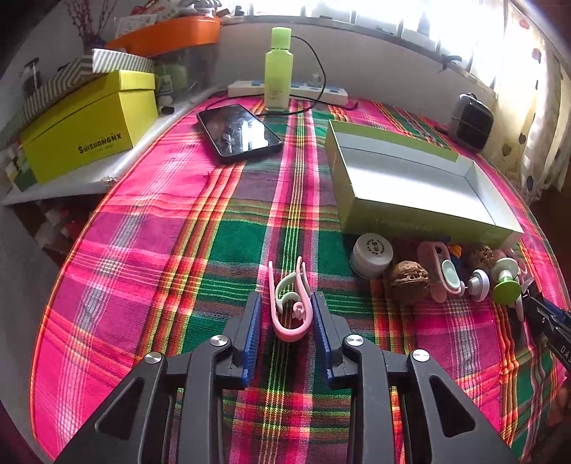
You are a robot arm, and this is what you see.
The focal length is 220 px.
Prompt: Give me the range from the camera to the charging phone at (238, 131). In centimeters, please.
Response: 24.3

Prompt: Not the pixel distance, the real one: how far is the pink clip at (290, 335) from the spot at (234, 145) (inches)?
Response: 8.0

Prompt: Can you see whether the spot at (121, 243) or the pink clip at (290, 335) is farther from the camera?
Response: spot at (121, 243)

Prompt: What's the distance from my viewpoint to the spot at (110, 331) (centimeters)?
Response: 10.4

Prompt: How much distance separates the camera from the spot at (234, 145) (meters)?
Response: 0.223

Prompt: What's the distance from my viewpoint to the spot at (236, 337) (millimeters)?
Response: 80

